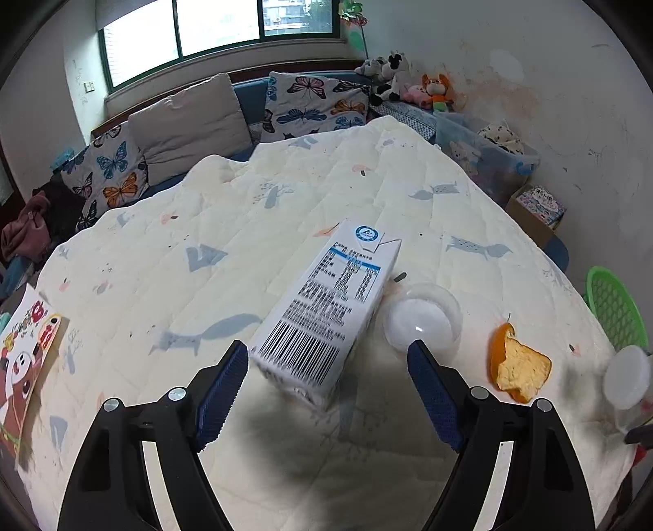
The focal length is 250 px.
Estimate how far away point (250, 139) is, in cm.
117.8
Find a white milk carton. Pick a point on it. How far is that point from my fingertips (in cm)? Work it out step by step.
Where the fingertips would meet: at (325, 343), depth ~ 13.1 cm
White milk carton: at (322, 310), depth ~ 12.0 cm
Forward = object depth - fingertip depth = 12.0 - 13.1 = -1.1 cm
Right of the fingertips ~ -0.1 cm
Down from the fingertips ~ -1.9 cm
Total distance = sqrt(forward**2 + right**2 + down**2) = sqrt((-1.1)**2 + (-0.1)**2 + (-1.9)**2) = 2.2 cm
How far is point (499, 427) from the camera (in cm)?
5.2
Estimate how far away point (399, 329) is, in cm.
18.3
